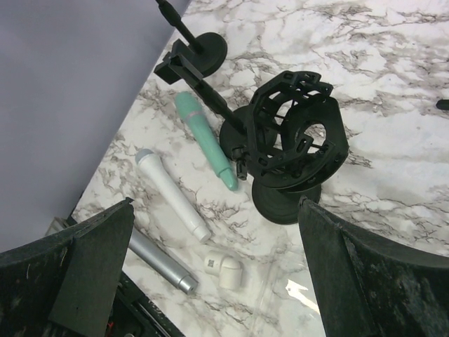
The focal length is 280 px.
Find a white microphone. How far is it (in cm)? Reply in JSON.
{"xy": [149, 161], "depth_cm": 54.1}
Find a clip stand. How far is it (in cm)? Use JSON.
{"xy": [206, 52], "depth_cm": 59.3}
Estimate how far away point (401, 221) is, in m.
0.36
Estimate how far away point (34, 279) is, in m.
0.07
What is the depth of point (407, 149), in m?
0.38
